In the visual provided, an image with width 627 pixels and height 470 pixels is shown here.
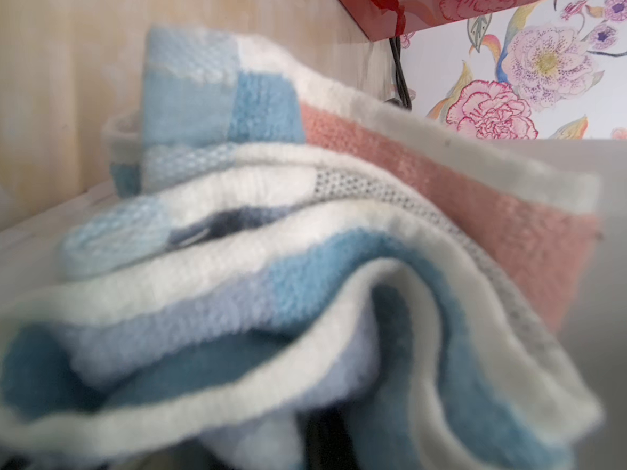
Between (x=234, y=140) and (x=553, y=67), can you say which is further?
(x=553, y=67)

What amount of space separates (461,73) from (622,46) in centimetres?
20.6

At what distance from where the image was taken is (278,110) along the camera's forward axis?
60 millimetres

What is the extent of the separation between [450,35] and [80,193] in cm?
66.4

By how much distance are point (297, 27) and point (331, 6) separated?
0.268 feet

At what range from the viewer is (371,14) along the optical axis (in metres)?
0.333

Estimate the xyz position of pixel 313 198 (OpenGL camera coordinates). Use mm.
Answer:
(0, 6, -63)

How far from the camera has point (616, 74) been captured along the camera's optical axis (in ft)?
1.800

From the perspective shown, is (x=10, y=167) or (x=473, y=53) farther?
(x=473, y=53)

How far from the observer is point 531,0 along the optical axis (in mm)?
363

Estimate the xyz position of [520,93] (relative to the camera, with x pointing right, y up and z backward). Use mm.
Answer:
(324, 213, -588)

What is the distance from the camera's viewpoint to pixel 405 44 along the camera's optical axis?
62.4 cm

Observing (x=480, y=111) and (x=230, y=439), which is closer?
(x=230, y=439)

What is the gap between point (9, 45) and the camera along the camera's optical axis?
0.069 m

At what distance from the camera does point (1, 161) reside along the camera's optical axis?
0.232ft

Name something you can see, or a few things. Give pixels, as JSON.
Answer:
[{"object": "cloth", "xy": [275, 280]}]

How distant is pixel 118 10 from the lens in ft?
0.310
